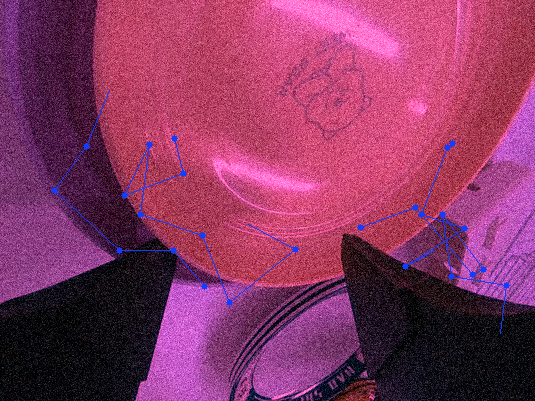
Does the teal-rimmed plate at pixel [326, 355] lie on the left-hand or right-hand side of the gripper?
right
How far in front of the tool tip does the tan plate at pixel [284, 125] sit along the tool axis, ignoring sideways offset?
4.0 centimeters
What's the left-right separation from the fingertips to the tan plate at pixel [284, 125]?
1.3 centimeters to the right
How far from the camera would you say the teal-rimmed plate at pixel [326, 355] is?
31.3 centimeters
